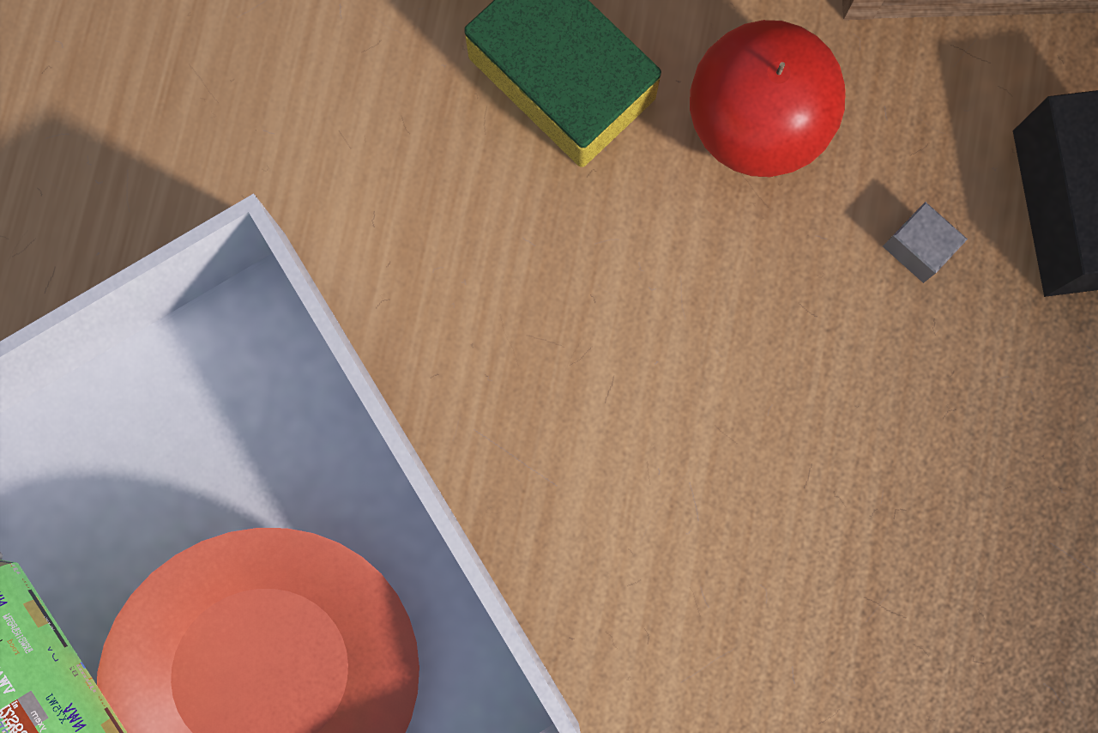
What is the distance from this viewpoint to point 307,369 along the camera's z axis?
69.1 cm

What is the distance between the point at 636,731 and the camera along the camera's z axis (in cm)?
66.4

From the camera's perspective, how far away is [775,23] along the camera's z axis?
2.164ft

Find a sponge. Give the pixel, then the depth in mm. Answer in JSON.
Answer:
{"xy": [564, 69], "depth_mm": 680}

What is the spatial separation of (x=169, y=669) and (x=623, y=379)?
0.27 m

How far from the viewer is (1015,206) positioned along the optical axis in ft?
2.32

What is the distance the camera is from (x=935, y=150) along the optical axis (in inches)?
28.05

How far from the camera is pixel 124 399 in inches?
27.13

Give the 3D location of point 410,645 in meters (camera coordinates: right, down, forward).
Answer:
(-0.068, 0.138, 0.648)

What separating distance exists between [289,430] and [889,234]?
13.24 inches

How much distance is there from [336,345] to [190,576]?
129 mm

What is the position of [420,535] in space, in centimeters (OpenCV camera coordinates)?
(-6.6, 8.7, 67.7)

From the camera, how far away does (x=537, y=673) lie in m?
0.60

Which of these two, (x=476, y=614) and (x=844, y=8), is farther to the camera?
(x=844, y=8)

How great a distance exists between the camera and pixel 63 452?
68.5cm

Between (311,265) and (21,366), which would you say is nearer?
(21,366)

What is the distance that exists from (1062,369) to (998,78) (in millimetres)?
163
